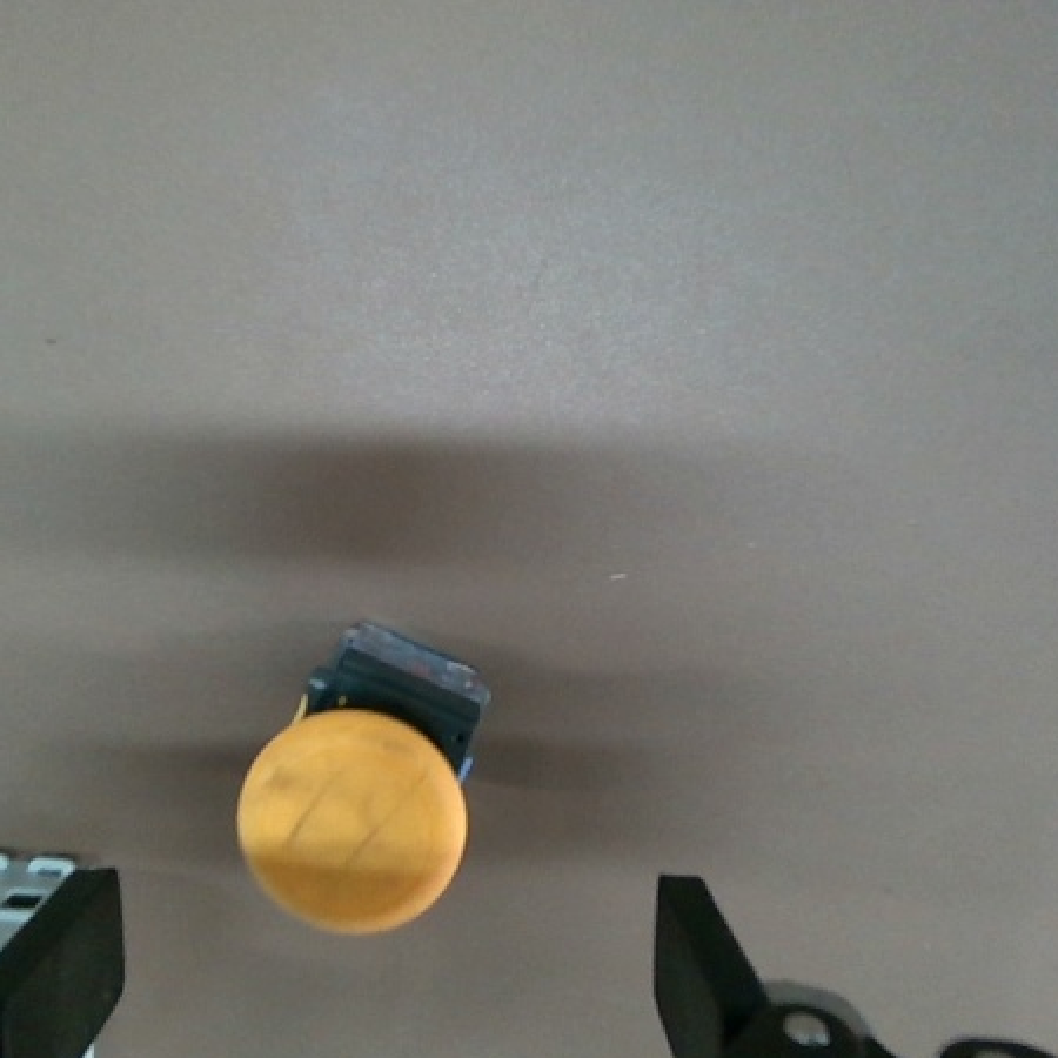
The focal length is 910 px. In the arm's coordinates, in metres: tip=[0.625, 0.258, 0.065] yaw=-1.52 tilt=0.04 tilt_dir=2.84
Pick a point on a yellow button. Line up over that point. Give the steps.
Yellow button: at (353, 819)
Going straight down, the gripper lands at: (397, 899)
Error right in the image ≈ -0.007 m
Error up in the image ≈ 0.019 m
Image right, in the arm's axes = (cos(yaw), sin(yaw)) = (cos(-1.52), sin(-1.52)) = (0.051, -0.999)
Image up, in the arm's axes = (-sin(yaw), cos(yaw)) = (0.999, 0.051)
Move = error right × image right + error up × image up = -0.007 × (0.051, -0.999) + 0.019 × (0.999, 0.051) = (0.019, 0.008) m
Goal = tip + move = (0.625, 0.258) + (0.019, 0.008) = (0.644, 0.266) m
Length of the move = √(0.019² + 0.008²) = 0.021 m
Lined up already (within 0.02 m)? 0.021 ≥ 0.02, so no
